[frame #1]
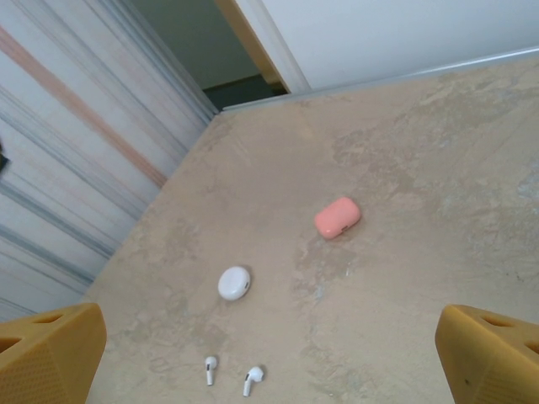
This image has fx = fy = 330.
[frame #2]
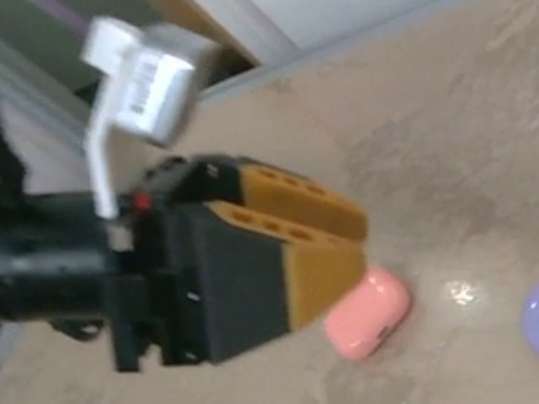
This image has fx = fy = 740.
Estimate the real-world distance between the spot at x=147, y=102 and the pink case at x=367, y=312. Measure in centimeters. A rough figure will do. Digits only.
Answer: 24
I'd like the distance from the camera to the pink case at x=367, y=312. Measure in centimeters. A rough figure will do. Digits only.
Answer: 47
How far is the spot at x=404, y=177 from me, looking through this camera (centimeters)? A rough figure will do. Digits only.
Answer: 55
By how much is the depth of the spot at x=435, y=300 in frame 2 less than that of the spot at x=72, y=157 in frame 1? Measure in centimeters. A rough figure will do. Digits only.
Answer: 28
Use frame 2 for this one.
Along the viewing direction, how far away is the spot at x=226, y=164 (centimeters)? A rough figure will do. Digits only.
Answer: 34
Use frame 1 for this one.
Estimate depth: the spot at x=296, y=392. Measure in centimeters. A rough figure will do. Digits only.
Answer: 34
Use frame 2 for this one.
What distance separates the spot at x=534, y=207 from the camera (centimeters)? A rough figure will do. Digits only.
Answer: 44
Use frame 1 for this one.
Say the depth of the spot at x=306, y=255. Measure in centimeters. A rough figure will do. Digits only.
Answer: 45
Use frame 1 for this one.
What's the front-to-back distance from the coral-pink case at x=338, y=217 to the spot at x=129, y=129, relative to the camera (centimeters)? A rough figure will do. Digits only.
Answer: 40
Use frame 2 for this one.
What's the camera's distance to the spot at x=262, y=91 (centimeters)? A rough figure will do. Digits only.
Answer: 79
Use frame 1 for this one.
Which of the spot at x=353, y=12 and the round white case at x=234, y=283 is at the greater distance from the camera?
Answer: spot at x=353, y=12
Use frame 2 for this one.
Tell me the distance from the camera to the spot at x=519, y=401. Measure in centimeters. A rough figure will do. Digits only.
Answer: 38
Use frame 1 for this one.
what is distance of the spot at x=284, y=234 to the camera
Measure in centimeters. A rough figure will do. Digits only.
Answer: 50
